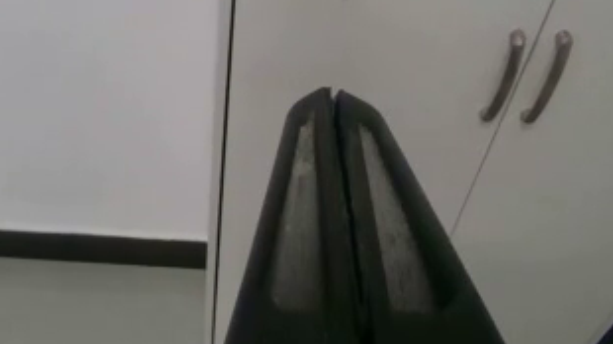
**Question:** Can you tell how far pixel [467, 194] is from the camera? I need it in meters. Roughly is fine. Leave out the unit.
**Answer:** 0.45

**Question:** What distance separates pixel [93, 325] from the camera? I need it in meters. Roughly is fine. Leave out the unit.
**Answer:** 0.74

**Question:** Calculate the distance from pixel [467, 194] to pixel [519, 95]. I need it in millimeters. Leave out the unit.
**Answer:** 89

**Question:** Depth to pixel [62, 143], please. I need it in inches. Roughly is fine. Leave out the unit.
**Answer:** 26

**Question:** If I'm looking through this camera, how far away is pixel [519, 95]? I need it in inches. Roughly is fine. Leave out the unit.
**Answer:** 15

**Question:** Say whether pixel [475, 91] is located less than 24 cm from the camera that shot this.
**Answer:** No

